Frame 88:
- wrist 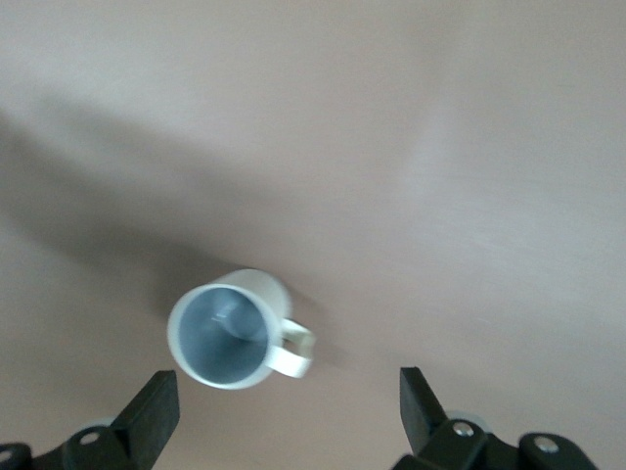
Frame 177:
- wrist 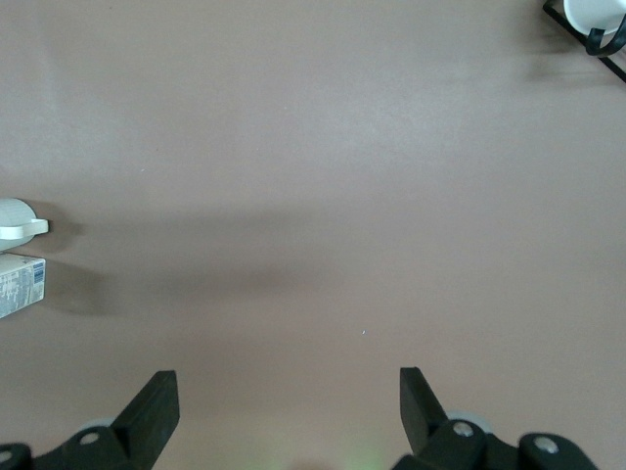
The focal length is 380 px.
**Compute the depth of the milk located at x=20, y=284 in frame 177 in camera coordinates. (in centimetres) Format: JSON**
{"result_cm": 56}

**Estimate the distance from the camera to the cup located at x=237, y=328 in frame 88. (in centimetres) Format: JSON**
{"result_cm": 36}

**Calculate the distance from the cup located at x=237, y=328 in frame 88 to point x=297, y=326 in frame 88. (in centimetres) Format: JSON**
{"result_cm": 6}

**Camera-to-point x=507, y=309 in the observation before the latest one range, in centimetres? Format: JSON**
{"result_cm": 36}

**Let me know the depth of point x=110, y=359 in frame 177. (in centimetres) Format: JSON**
{"result_cm": 65}

